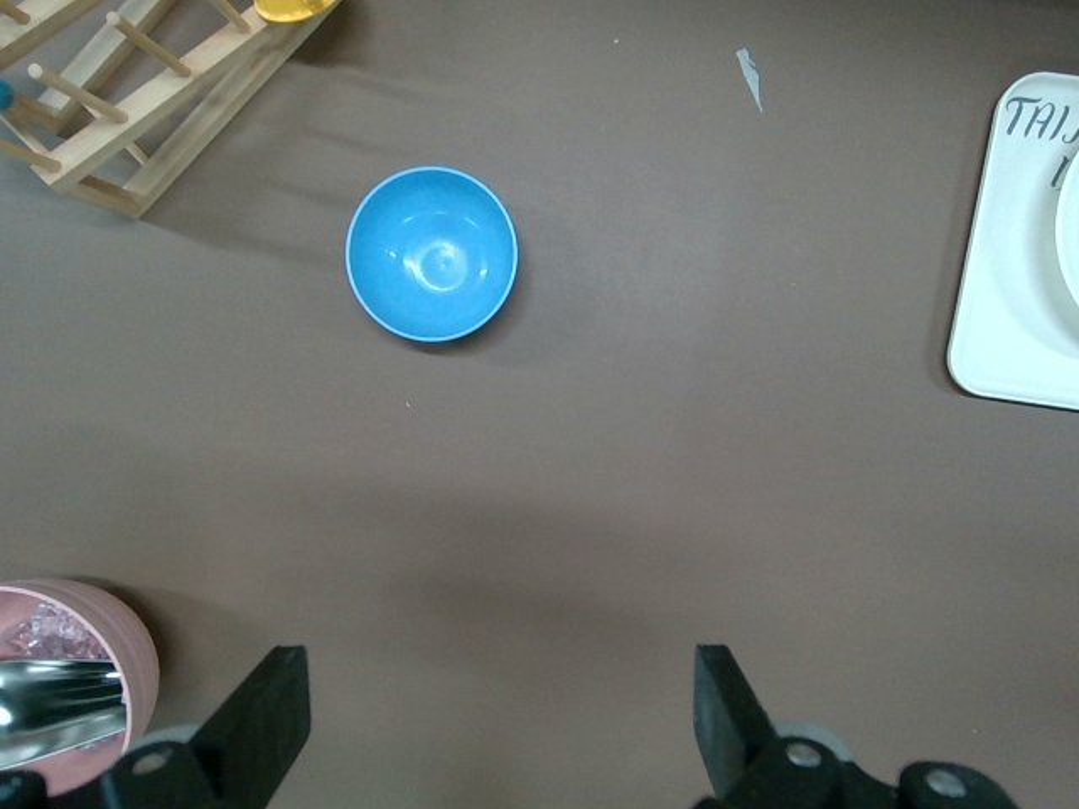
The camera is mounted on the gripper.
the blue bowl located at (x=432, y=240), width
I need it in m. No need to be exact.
roughly 0.13 metres
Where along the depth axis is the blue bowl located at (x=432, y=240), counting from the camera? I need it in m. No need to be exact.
roughly 0.54 metres
